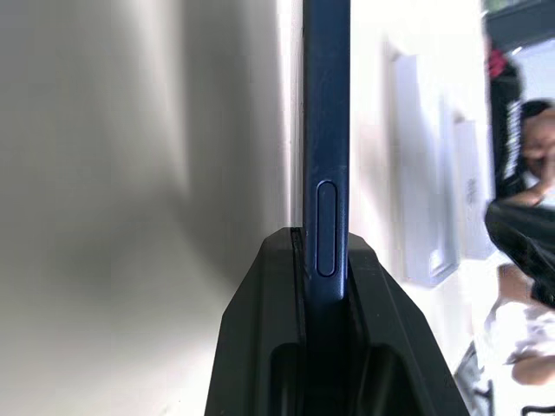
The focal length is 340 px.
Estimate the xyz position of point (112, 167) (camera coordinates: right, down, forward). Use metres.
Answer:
(-0.041, -0.010, 0.084)

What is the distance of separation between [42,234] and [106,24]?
53 mm

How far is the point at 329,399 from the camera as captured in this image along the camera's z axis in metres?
0.065

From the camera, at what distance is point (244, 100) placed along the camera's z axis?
0.120 m

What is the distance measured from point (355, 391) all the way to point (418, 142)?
22.3 centimetres

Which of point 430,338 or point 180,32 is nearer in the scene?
point 430,338

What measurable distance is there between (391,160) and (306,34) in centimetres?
17.7

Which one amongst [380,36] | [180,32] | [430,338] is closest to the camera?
[430,338]

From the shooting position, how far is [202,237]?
0.104 metres

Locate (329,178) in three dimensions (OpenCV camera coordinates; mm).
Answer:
(10, -6, 68)

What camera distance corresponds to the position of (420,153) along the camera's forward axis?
0.251 m

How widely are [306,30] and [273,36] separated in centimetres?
7.2

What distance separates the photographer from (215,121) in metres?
0.110

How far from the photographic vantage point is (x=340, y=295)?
65 mm

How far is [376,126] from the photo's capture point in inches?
8.47

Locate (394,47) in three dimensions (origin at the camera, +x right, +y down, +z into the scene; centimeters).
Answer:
(8.0, -11.2, 23.2)

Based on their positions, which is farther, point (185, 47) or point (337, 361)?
point (185, 47)

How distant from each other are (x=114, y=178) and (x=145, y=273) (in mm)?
26

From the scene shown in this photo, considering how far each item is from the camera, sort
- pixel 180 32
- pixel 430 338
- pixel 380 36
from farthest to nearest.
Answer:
1. pixel 380 36
2. pixel 180 32
3. pixel 430 338

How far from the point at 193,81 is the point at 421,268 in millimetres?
208

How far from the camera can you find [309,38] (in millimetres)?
69

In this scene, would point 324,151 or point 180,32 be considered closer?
point 324,151

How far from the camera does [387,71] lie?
0.741 ft
